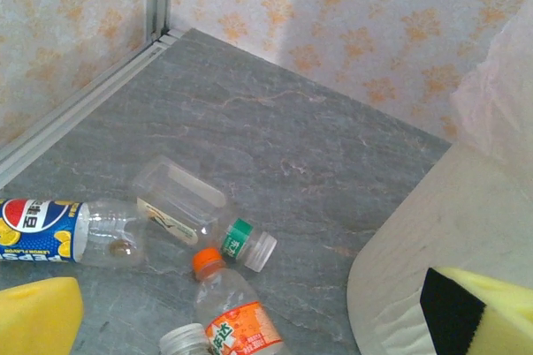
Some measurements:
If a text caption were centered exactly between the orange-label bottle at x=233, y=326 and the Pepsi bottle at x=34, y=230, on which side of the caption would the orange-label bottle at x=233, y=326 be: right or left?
right
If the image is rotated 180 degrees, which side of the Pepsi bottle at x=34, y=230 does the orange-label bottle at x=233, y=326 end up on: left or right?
left
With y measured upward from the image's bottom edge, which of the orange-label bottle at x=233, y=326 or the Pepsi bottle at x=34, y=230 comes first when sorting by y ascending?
the orange-label bottle
